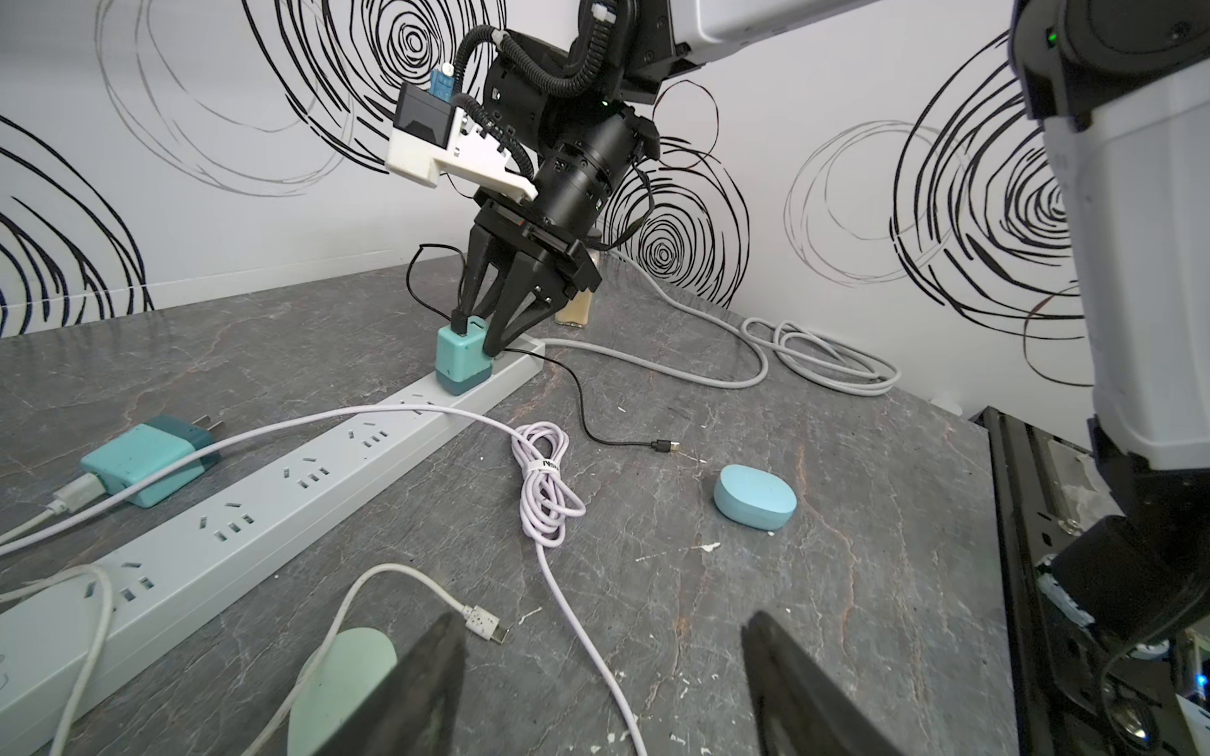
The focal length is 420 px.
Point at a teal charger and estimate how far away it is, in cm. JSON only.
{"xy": [462, 367], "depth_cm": 31.6}
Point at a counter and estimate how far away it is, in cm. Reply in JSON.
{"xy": [870, 492], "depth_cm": 38.1}
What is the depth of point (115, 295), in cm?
40.8
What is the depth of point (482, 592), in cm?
25.0
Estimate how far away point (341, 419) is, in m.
0.34
